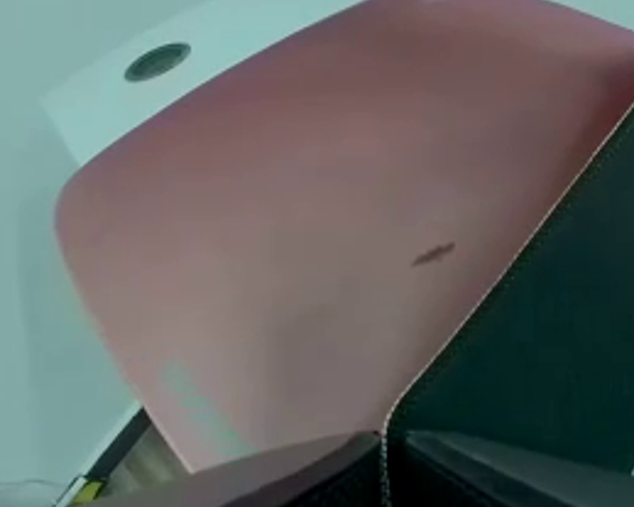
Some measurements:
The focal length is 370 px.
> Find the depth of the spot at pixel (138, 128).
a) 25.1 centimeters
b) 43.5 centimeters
a) 25.1 centimeters
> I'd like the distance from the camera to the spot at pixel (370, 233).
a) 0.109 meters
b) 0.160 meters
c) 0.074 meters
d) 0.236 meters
b) 0.160 meters
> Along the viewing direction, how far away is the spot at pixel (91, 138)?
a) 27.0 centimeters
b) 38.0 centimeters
a) 27.0 centimeters
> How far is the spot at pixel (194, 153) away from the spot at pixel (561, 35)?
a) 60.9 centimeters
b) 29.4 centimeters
b) 29.4 centimeters
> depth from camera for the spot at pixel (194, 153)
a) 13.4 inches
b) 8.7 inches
b) 8.7 inches
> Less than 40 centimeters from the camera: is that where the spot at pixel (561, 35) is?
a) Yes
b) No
a) Yes
